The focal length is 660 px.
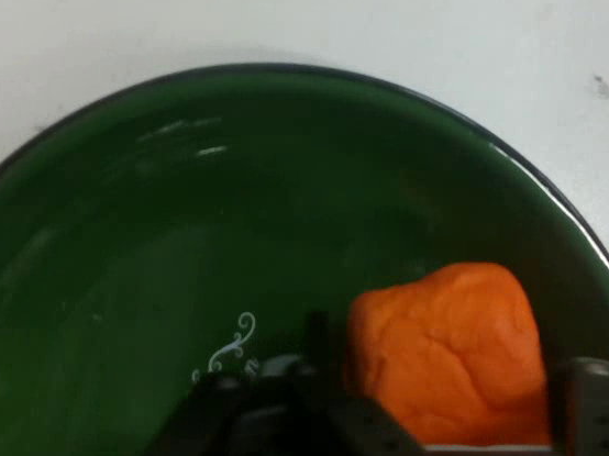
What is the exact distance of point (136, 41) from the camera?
23.7cm

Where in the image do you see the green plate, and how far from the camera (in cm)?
(178, 234), 21.8 cm

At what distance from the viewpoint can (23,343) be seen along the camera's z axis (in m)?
0.205

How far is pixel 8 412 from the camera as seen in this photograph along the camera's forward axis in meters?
0.202

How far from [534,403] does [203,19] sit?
0.555 ft

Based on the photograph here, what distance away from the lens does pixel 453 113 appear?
0.212 metres

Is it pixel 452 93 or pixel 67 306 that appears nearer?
pixel 67 306

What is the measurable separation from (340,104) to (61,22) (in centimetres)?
10.5

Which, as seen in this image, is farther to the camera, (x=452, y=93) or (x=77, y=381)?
(x=452, y=93)

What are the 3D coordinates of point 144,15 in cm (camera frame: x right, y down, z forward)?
(-5.7, -7.6, 23.9)

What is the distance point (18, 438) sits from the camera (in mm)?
202

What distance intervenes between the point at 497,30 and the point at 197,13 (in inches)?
4.38

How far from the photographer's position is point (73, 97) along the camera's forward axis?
0.758 feet

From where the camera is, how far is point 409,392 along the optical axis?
0.169 metres

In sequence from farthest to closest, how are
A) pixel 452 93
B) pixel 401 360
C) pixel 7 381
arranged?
pixel 452 93 > pixel 7 381 > pixel 401 360

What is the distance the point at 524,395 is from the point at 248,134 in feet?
0.375

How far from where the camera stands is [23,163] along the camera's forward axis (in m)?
0.194

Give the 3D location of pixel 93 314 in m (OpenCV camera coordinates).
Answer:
(-0.066, 0.027, 0.212)
